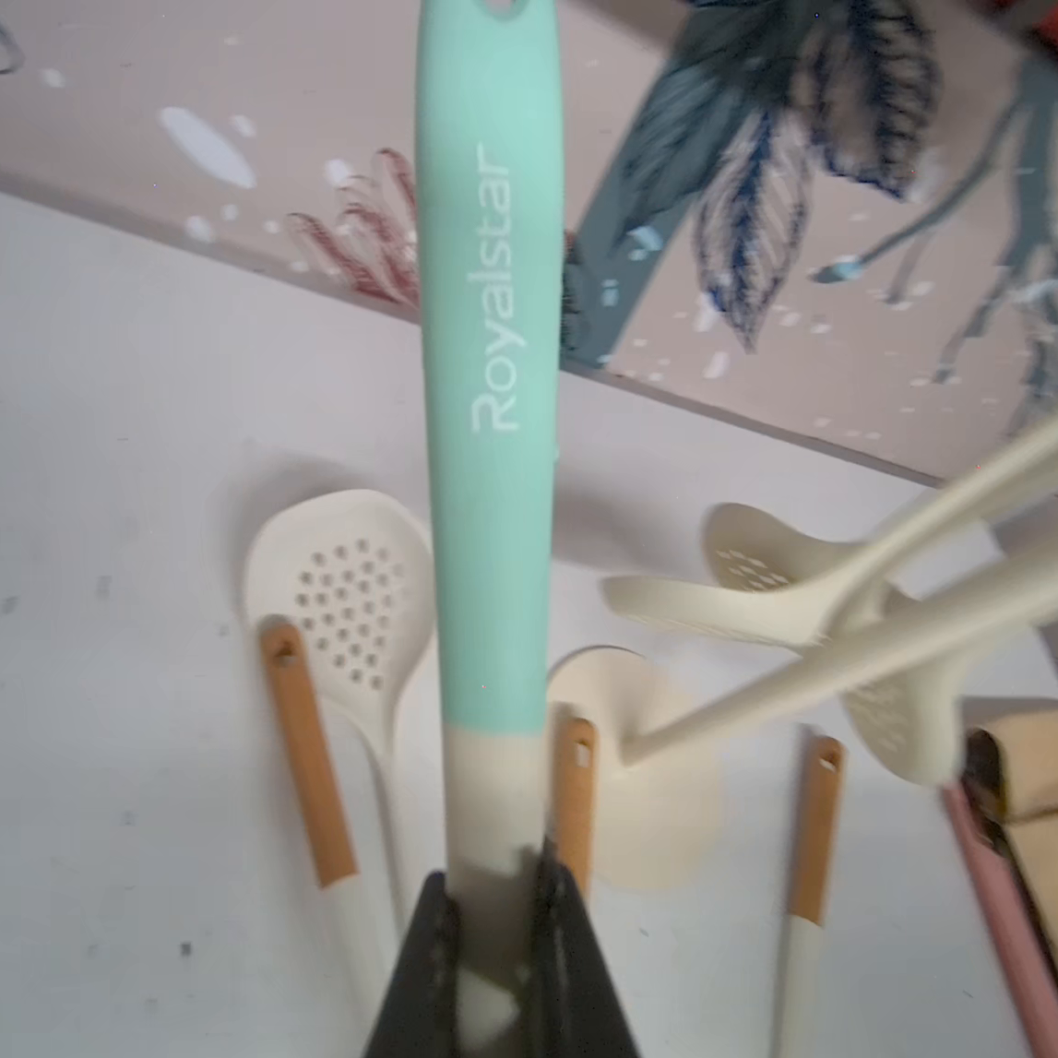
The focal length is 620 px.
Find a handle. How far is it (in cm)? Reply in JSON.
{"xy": [281, 643], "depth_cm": 31.8}
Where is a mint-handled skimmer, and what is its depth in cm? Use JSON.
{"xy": [490, 55], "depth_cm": 6.0}
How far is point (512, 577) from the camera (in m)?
0.07
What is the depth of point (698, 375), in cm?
64.0
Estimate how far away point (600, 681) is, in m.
0.42
